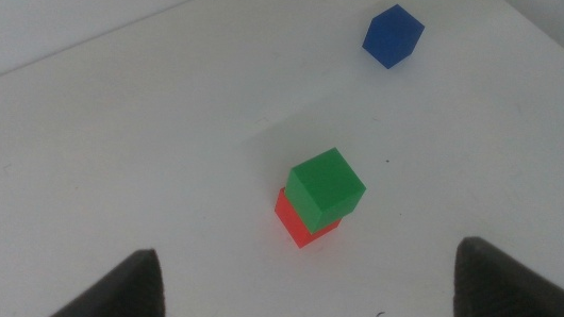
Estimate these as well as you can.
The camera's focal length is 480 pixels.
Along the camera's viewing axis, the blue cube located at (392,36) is 0.616 m out.
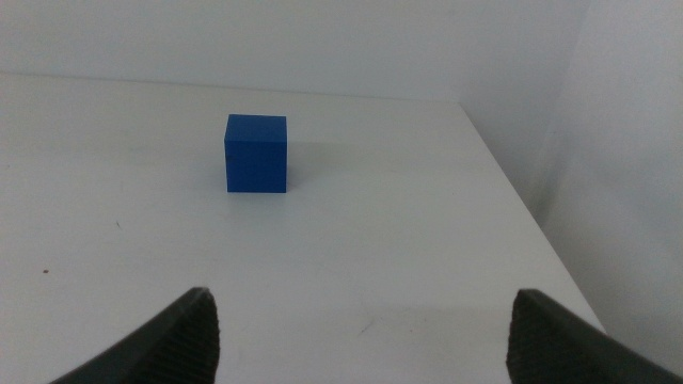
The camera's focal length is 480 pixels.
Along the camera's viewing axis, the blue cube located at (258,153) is 0.409 m out.
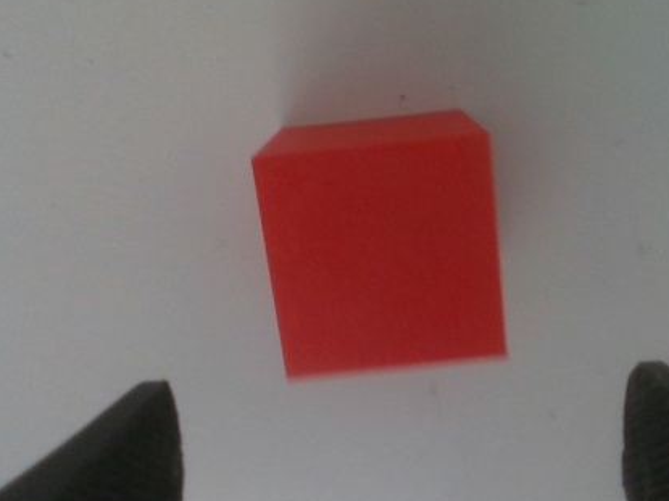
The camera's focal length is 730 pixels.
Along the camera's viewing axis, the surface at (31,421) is 0.216 m out.
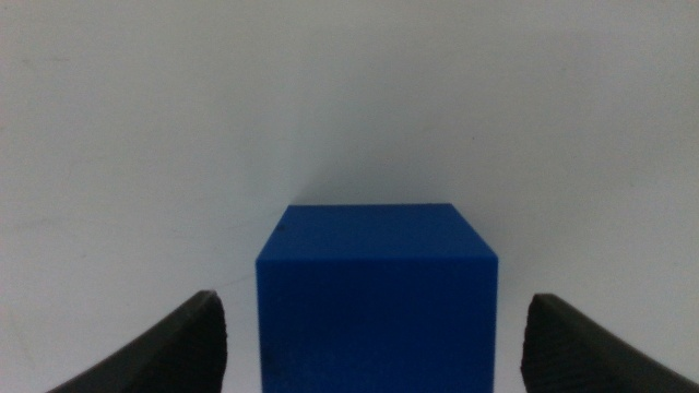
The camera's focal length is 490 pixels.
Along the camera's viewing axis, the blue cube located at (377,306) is 0.108 m out.
